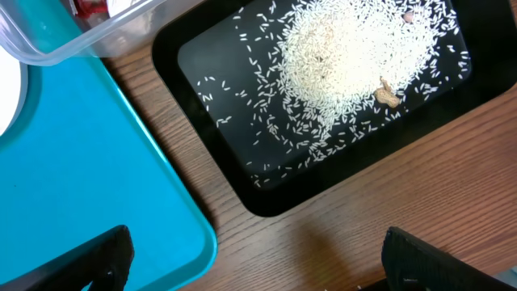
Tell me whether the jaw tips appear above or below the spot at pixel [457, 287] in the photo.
The jaw tips appear above the spot at pixel [457, 287] in the photo.

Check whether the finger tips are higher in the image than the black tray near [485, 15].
No.

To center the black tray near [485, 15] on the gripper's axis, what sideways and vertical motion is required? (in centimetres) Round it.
Shift 20 cm to the right and 8 cm up.

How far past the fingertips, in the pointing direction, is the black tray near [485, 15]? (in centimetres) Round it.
The black tray near [485, 15]: 18 cm.

